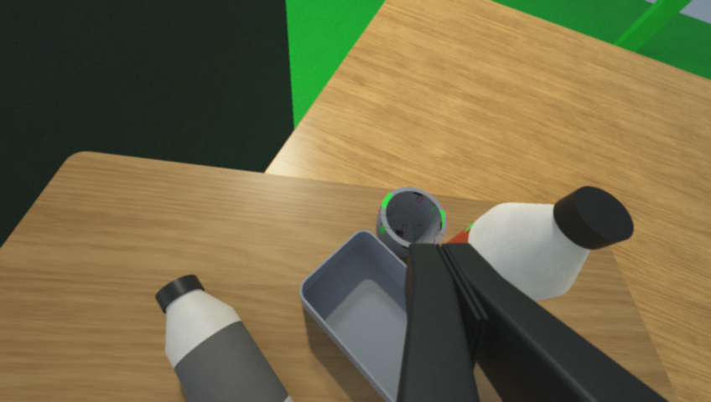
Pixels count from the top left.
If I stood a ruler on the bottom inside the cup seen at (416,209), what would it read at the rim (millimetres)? roughly 48mm
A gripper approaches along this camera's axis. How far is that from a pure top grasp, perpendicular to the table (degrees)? roughly 30°
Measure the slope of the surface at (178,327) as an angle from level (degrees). roughly 29°
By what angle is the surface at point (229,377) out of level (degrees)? roughly 12°
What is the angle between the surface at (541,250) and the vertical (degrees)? roughly 30°
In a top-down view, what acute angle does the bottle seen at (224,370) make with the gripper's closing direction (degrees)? roughly 49°
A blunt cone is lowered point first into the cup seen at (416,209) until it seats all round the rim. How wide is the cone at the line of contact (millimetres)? roughly 55mm
